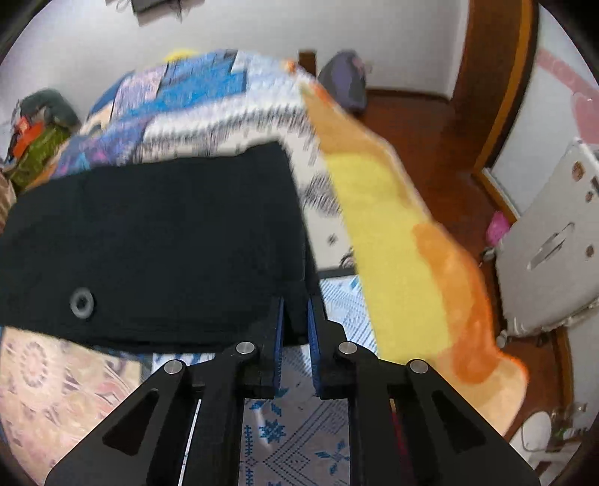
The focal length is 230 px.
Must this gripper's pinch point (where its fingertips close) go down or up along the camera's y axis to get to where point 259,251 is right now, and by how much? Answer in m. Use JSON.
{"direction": "up", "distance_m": 0.035}

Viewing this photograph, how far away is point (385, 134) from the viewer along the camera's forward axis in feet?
3.673

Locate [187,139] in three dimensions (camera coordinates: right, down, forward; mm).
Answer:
(-136, -140, 250)

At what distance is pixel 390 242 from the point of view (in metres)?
0.164

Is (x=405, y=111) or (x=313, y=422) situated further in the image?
(x=405, y=111)

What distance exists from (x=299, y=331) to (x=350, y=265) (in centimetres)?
5.9

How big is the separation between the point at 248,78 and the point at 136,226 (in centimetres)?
36.0

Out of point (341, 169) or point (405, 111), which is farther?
point (405, 111)

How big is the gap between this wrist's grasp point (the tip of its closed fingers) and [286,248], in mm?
40

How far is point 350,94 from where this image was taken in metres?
1.110

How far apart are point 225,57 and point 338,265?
2.075 ft

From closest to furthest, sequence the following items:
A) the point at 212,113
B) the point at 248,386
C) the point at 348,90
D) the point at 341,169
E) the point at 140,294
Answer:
the point at 248,386 → the point at 140,294 → the point at 341,169 → the point at 212,113 → the point at 348,90

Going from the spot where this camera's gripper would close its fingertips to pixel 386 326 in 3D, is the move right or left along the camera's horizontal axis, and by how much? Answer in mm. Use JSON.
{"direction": "right", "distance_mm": 55}

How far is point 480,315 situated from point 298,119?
278 millimetres

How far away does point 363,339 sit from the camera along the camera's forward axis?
0.123m

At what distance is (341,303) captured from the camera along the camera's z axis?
13.6 centimetres

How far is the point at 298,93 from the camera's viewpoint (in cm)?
28.1

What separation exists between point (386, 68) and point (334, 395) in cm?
196.8

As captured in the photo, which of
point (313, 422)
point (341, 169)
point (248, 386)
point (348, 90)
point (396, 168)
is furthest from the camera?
point (348, 90)

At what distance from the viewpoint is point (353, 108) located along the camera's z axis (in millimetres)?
1168

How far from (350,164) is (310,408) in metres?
0.209

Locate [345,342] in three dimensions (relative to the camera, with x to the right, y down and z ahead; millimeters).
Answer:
(18, 33, 75)

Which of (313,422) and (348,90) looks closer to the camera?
(313,422)

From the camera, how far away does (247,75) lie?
34.8 cm

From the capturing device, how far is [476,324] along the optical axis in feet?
0.423

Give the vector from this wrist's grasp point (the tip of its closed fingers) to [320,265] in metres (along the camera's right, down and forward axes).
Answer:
(0.017, -0.026, 0.022)

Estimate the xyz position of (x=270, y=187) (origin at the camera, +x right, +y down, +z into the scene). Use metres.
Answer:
(-0.018, -0.047, 0.175)
